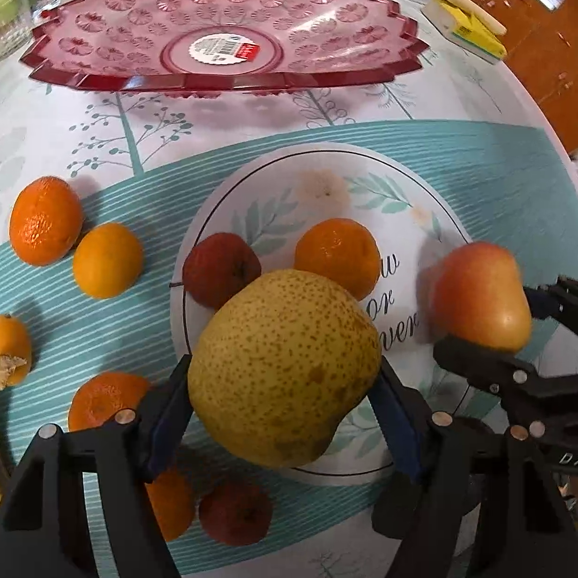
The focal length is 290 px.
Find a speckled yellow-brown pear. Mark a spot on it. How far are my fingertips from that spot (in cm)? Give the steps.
Where the fingertips would meet: at (279, 361), depth ~ 13.1 cm
Speckled yellow-brown pear: at (288, 356), depth ~ 7.5 cm
Ahead = object depth - fingertip depth = 7.5 - 13.1 = -5.6 cm
Right of the fingertips ~ 0.2 cm
Down from the fingertips ~ -1.6 cm
Distance = sqrt(ahead**2 + right**2 + down**2) = sqrt((-5.6)**2 + 0.2**2 + (-1.6)**2) = 5.8 cm
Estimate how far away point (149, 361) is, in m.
0.124
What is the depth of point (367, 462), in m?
0.133
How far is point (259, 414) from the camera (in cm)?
7.3
